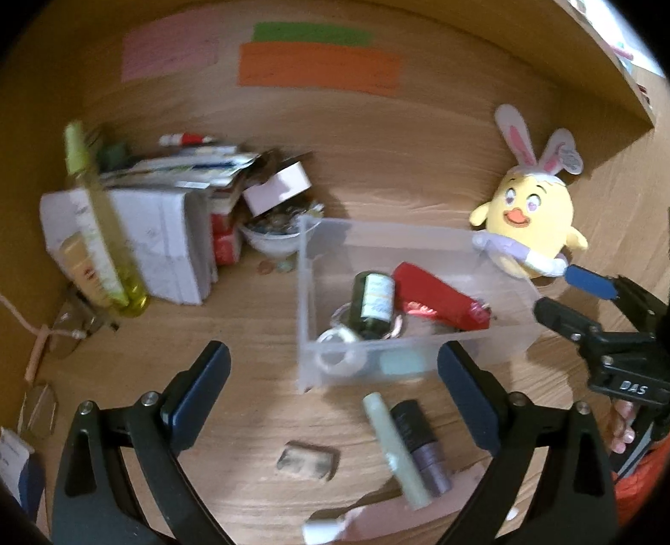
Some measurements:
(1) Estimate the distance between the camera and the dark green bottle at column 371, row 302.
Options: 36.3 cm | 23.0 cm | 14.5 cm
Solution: 23.0 cm
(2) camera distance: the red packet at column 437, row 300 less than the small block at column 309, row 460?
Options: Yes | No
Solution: No
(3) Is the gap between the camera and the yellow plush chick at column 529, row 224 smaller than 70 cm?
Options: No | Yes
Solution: Yes
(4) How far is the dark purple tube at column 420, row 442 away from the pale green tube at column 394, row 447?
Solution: 1.9 cm
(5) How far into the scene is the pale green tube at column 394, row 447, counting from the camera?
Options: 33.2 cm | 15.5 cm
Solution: 15.5 cm
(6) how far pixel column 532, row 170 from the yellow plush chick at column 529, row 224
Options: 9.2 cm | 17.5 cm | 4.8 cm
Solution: 9.2 cm
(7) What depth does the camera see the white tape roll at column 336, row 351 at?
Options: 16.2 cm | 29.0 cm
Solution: 16.2 cm
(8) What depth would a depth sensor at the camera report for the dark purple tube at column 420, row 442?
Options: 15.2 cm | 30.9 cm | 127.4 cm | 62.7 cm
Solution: 15.2 cm
